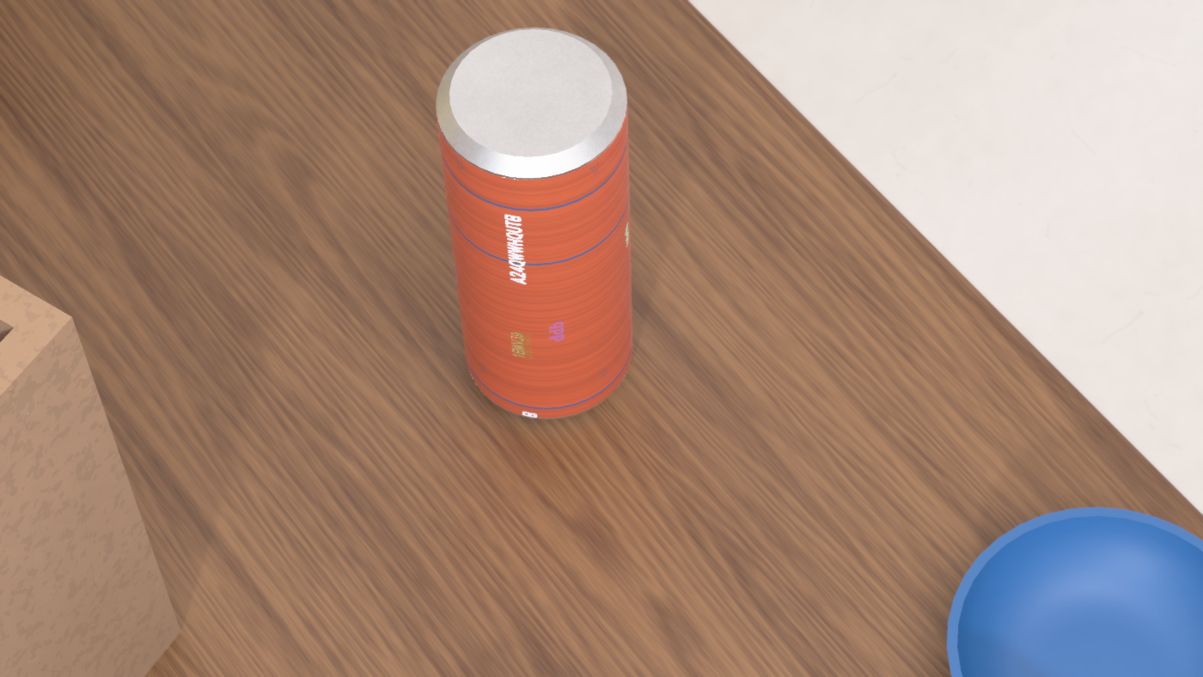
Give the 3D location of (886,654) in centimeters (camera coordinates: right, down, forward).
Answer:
(8.4, 9.3, 77.2)

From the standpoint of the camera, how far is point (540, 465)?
81.0 centimetres

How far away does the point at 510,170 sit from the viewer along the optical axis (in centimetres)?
70.9

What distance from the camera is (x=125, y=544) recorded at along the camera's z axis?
721 millimetres

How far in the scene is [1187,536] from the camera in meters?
0.764

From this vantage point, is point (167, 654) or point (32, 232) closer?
point (167, 654)

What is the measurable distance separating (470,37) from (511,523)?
0.194 m

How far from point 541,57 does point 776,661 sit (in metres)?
0.192

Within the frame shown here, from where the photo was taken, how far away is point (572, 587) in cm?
78.6

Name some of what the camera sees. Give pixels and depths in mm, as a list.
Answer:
- can (540, 218): 724 mm

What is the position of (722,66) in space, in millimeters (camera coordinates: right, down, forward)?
(41, -93, 895)

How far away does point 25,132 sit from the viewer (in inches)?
34.87

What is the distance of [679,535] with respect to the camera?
79.5 cm

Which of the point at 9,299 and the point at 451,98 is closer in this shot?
the point at 9,299

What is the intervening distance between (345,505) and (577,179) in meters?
0.149

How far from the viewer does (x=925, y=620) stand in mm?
777

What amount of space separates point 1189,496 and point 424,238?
3.540 feet

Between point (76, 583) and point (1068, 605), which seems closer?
point (76, 583)
